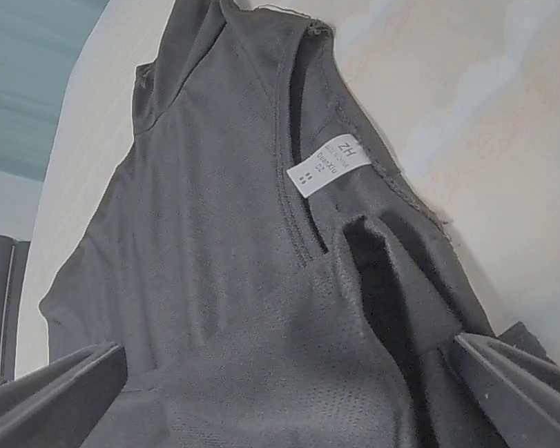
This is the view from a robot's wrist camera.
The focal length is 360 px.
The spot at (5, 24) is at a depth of 1313 millimeters.
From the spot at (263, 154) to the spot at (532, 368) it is 157 millimeters.
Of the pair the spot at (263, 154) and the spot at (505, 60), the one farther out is the spot at (263, 154).
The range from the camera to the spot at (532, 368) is 69 millimeters.
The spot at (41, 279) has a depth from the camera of 674 millimeters.
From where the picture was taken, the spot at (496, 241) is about 106 millimeters away.
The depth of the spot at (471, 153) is 116 millimeters.
